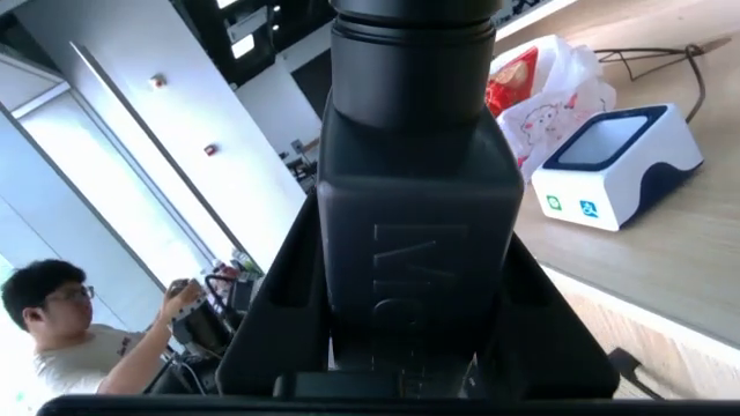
Question: I want to know how far the spot at 513,310 is from the bottle located at 411,150. Give it in cm.
Answer: 4.0 cm

Question: Tell me the distance from the viewpoint to the bottle located at 411,150. Give it in cm.
Answer: 6.7 cm

Question: How far from the camera would you say the spot at 412,320 is? Give it in cm.
Answer: 8.1 cm

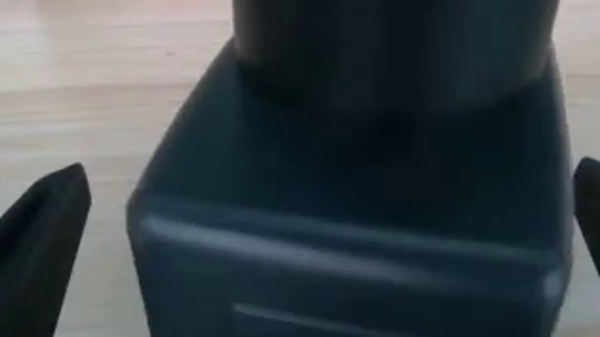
Question: I want to know how far the spot at 349,149 is from the spot at 263,23. Give it in cm.
Answer: 1.6 cm

Question: Tell me the distance from the viewpoint to the spot at 60,35. Give it in cm.
Answer: 30.3 cm

Question: How far from the camera would you say the spot at 315,155 is? Give it in cm.
Answer: 6.1 cm

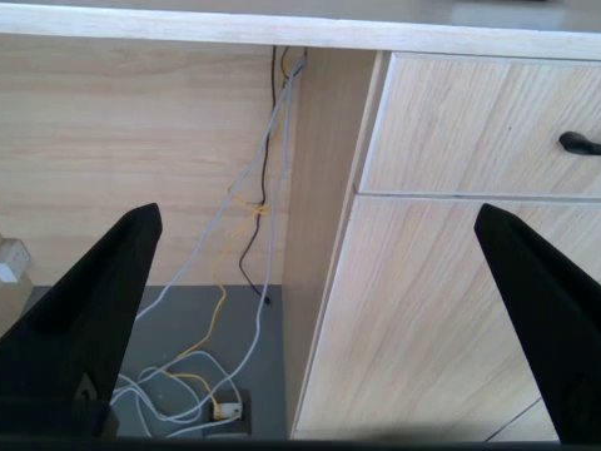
Question: I want to know how far the spot at 412,377 is from the cabinet located at 518,125. Give it in cm.
Answer: 46.1 cm

Question: Tell me the distance from the viewpoint to the spot at 188,416. Give it in cm.
Answer: 100.3 cm

Question: How far from the camera would you say the cabinet located at 518,125 is? Give it in cm.
Answer: 32.9 cm

